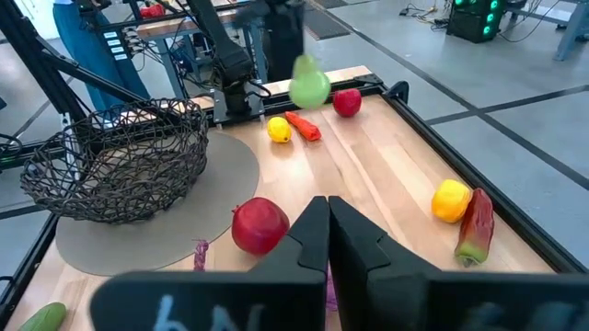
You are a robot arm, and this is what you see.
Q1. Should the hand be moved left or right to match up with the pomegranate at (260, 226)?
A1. Compared with the jaws, the pomegranate at (260, 226) is off to the left.

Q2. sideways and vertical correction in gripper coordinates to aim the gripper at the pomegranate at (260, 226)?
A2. The in-plane displacement from the gripper axis to the pomegranate at (260, 226) amounts to 5.6 cm left and 15.8 cm down.

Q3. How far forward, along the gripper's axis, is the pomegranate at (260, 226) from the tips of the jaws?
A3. The gripper's remaining advance to be level with the pomegranate at (260, 226) is 24.0 cm.

